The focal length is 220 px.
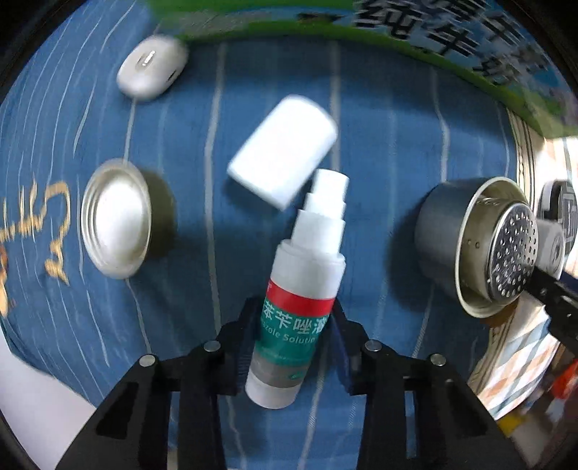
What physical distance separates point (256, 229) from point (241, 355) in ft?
0.186

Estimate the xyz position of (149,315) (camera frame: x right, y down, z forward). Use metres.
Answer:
(-0.091, 0.047, 0.118)

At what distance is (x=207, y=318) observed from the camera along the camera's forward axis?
115 millimetres

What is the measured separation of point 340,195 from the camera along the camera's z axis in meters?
0.090

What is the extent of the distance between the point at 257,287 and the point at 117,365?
6.60 inches

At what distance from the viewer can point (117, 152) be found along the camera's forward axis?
9.7 centimetres

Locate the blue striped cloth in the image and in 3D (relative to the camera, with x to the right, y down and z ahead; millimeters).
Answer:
(379, 151), at (44, -45, 96)

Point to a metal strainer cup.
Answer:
(481, 246)

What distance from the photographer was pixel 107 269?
0.098 meters

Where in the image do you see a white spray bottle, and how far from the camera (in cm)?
(307, 260), 8.7 cm

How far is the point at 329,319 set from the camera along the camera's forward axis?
10.2cm

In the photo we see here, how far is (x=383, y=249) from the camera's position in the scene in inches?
4.12

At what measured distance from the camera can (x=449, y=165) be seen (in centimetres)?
9.5

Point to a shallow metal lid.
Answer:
(115, 223)

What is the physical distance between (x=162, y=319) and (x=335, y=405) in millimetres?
132

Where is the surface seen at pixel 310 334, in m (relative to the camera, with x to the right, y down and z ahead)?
(0.009, 0.041, 0.094)

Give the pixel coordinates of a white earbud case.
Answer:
[151, 70]

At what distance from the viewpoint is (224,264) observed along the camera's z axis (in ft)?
0.354

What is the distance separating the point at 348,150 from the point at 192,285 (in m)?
0.106
